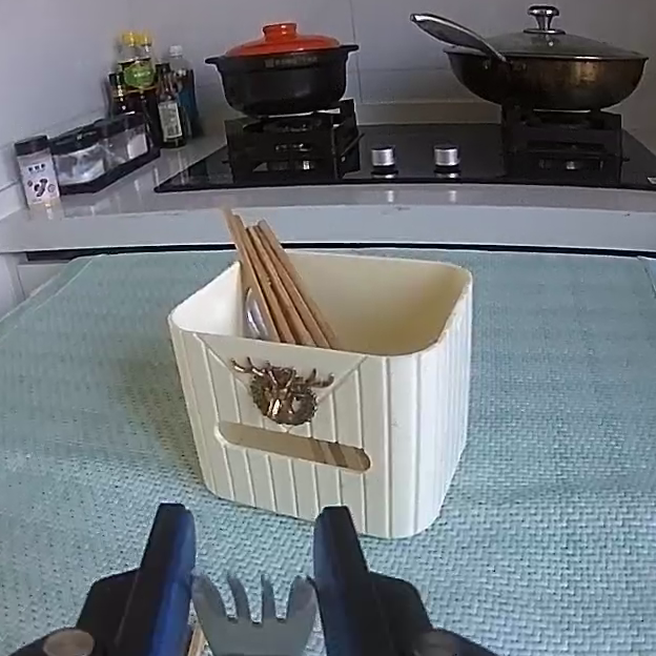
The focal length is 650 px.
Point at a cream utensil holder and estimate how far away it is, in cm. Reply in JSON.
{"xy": [299, 428], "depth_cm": 34.8}
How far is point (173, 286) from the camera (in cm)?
73.7
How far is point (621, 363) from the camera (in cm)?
47.7
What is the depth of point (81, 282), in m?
0.796
